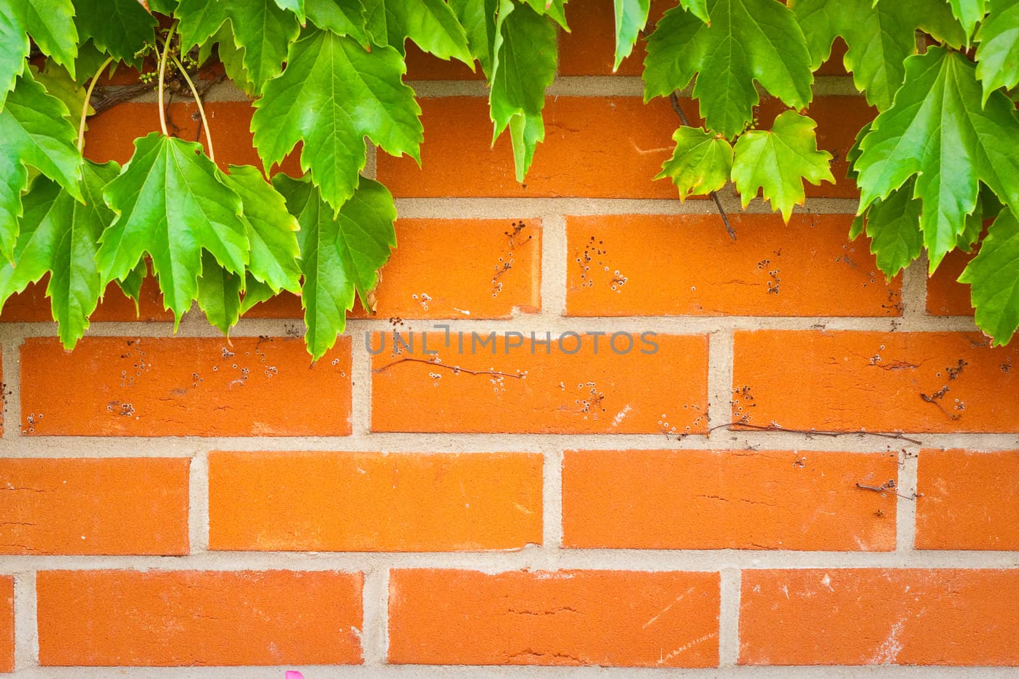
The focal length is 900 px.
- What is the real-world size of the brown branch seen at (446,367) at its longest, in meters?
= 0.107
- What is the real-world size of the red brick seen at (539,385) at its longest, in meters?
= 0.240
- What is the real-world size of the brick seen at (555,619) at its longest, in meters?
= 0.242
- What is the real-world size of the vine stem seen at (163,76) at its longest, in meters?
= 0.073
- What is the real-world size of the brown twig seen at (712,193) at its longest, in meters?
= 0.112
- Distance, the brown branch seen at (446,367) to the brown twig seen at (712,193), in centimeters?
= 22.8
